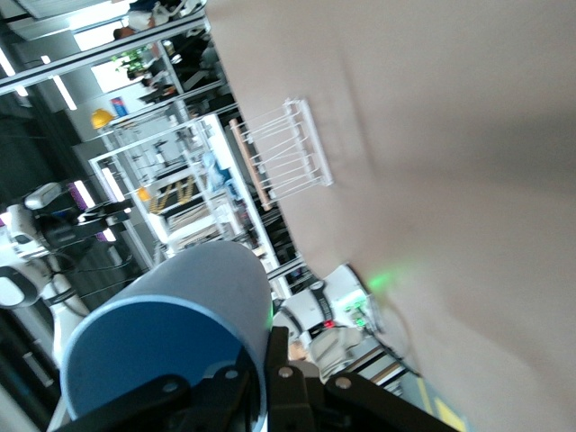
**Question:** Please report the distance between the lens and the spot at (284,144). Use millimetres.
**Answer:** 1147 mm

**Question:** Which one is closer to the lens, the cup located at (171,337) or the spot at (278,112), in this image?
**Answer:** the cup located at (171,337)

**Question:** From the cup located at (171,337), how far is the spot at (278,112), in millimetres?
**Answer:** 991 mm

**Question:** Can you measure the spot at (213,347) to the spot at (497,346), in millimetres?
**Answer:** 549 mm

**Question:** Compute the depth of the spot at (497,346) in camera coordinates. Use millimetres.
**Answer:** 567 mm

